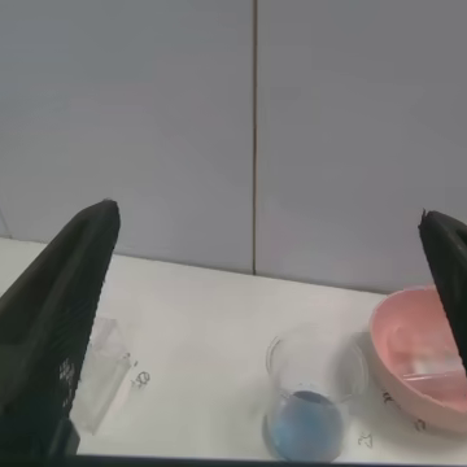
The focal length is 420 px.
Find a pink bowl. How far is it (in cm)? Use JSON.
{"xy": [409, 315], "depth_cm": 46.1}
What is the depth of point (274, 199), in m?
0.510
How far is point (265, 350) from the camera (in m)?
0.480
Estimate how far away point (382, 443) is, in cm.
38.9
